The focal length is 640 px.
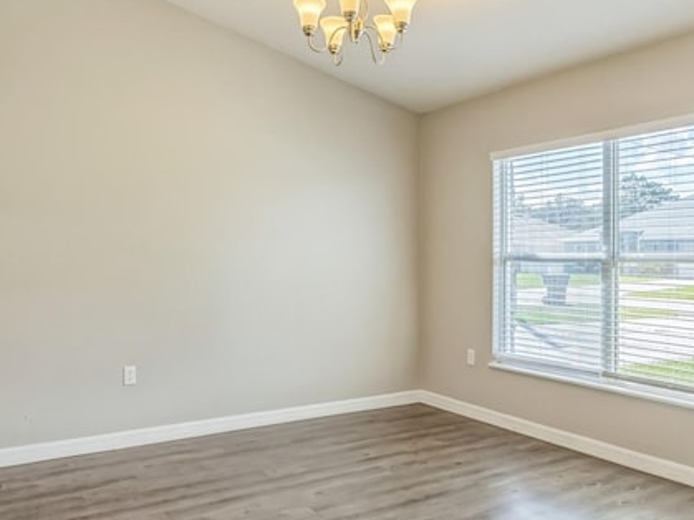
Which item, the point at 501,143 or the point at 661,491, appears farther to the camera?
the point at 501,143

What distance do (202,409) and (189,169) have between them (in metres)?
1.69

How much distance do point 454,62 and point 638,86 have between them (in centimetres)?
123

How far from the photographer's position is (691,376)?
11.5 ft

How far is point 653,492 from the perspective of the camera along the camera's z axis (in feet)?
10.9

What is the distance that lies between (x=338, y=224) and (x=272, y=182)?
0.66m

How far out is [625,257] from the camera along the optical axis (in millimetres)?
3849

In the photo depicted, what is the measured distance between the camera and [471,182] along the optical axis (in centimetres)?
501

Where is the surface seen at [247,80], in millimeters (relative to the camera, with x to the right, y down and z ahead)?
(-728, -1324, 4720)

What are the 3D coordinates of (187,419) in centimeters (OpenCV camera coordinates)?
(-111, 112, 448)

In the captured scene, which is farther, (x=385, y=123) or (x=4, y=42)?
(x=385, y=123)

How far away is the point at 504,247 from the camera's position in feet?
15.6

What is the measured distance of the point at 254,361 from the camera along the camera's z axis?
187 inches

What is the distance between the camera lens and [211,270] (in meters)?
4.56

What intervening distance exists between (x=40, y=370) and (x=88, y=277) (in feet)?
2.08

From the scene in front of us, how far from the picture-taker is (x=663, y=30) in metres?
3.48

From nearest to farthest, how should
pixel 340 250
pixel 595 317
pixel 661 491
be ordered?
pixel 661 491 → pixel 595 317 → pixel 340 250

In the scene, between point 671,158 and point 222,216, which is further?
point 222,216

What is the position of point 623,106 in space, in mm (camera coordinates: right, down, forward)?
(1686, -933, 3817)

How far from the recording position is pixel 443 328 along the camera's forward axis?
17.5 ft

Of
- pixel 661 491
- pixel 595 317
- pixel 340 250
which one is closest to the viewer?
pixel 661 491

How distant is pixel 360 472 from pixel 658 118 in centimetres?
269

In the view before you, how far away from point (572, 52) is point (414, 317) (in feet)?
8.43
